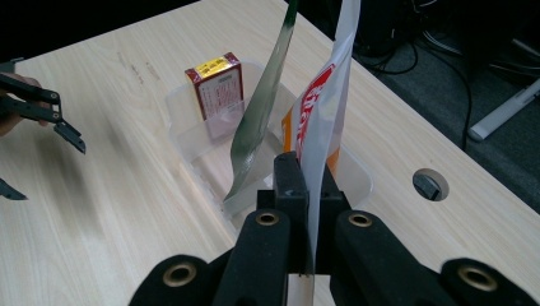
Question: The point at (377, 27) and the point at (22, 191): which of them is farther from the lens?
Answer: point at (377, 27)

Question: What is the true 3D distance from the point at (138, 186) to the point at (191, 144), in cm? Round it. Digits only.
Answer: 9

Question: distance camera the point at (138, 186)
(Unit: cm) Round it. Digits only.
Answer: 37

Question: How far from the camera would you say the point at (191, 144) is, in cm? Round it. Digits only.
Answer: 36

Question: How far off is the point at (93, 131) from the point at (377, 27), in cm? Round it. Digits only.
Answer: 139

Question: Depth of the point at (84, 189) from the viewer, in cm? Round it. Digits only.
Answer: 36

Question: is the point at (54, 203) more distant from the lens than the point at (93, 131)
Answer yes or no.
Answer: No

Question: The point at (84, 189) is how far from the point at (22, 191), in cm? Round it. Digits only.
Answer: 8

